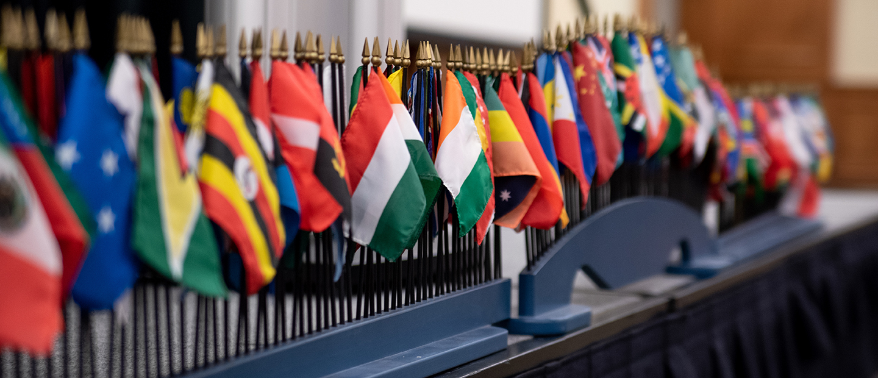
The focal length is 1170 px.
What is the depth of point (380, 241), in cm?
93.8
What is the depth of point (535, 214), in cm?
108.6
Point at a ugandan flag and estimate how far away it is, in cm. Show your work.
Location: (241, 183)
Edges: (217, 66), (263, 285)
Apparent size = sqrt((263 - 217)^2 + (285 - 66)^2) = 224 px
Actual size: about 15.5 cm
Depth = focal length * actual size / apparent size = 1170 * 15.5 / 224 = 81.0 cm
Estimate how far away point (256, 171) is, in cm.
81.8
